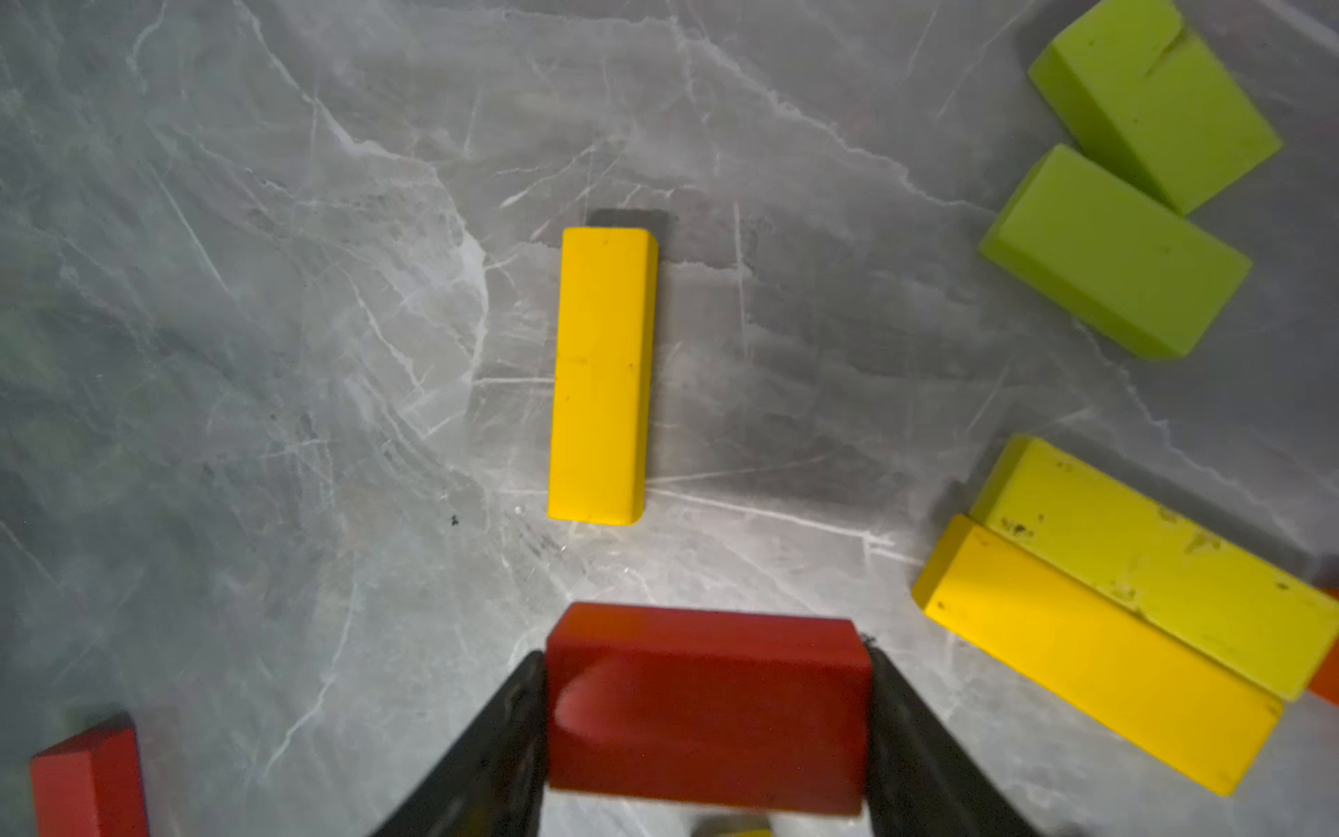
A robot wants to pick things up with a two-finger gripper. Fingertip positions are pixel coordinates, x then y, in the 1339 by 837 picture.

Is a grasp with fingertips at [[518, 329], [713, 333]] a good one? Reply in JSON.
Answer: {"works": true}

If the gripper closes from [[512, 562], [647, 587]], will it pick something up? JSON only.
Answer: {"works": false, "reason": "misses"}

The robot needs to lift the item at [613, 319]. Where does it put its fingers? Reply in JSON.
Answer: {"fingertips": [[538, 375], [683, 382]]}

